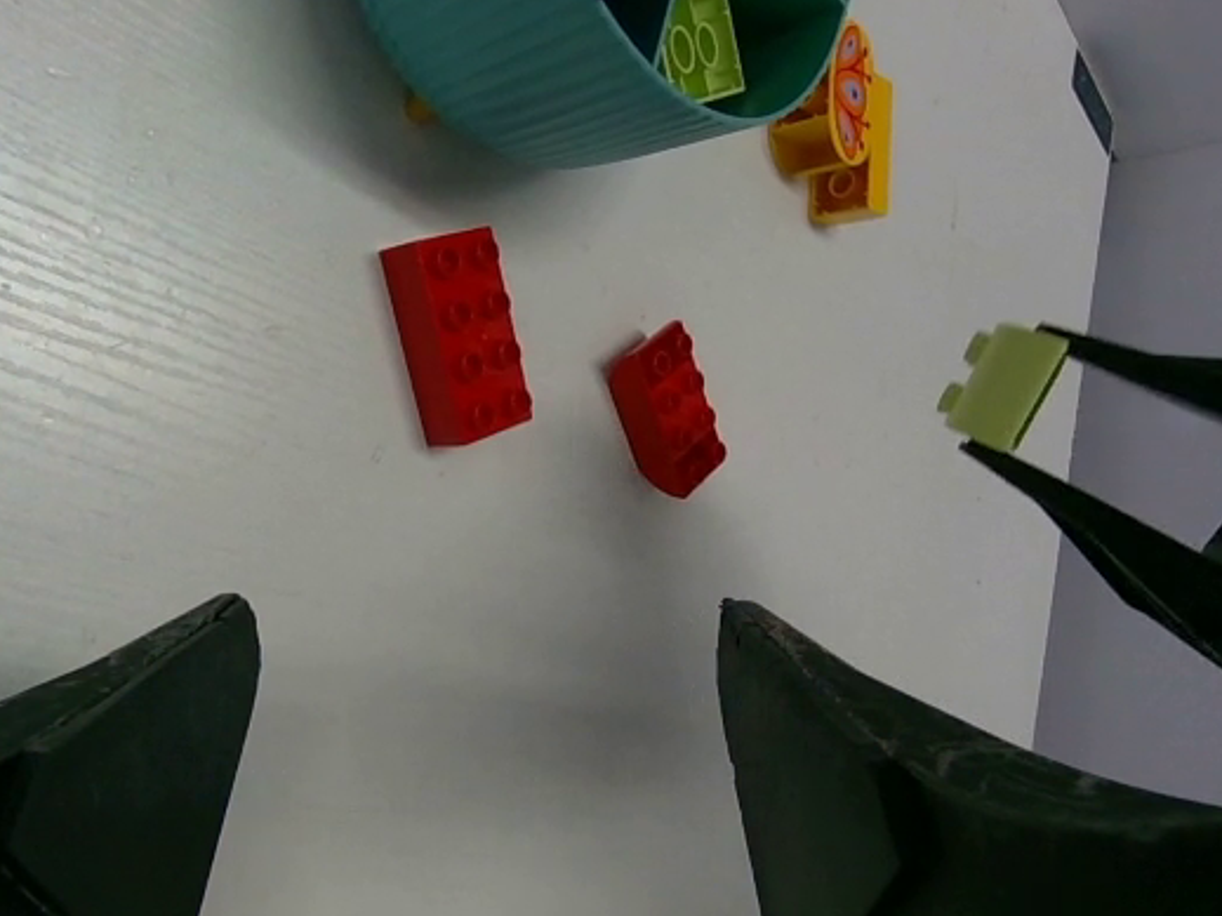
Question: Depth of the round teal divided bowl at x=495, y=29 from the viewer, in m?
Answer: About 0.231 m.

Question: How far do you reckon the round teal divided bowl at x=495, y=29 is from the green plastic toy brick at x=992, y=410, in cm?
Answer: Looks like 16.8 cm.

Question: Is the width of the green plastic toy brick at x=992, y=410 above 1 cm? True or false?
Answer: true

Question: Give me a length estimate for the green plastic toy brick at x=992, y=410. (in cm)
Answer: Maybe 3.3 cm.

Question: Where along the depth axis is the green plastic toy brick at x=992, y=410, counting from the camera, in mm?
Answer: It's about 255 mm away.

